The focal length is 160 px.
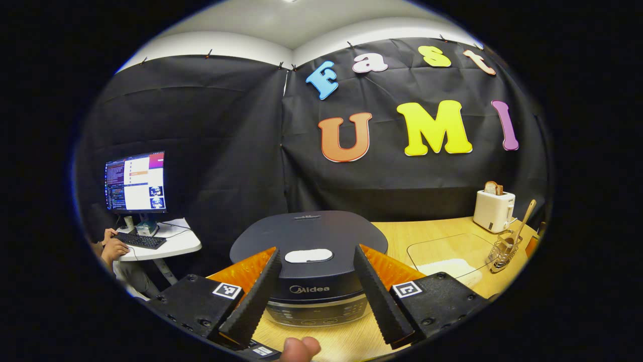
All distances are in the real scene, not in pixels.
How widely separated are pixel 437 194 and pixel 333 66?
1083mm

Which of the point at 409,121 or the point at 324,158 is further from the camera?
the point at 324,158

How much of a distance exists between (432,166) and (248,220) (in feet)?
3.517

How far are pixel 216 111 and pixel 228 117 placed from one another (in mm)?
97

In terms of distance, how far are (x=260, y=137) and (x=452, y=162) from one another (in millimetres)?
1091

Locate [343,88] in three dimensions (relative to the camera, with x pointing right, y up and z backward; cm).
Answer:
(14.3, 64.3, -80.1)

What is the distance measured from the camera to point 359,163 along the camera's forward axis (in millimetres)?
778

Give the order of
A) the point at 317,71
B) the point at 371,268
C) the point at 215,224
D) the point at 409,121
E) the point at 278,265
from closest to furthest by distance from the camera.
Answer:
the point at 371,268
the point at 278,265
the point at 409,121
the point at 215,224
the point at 317,71

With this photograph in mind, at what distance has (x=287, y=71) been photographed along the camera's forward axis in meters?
1.027

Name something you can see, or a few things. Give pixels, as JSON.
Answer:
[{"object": "shut rice cooker", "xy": [309, 246]}, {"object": "chopstick holder", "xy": [502, 250]}]

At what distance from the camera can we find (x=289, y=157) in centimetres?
101.6

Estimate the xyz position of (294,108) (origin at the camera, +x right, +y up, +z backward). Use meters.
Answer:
(-0.183, 0.593, -1.001)

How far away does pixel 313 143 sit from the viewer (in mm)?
928

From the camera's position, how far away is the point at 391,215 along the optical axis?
71.8 cm

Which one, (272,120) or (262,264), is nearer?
(262,264)

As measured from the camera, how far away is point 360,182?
2.524ft

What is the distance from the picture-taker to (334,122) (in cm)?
85.2

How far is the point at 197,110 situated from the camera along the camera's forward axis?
0.620m
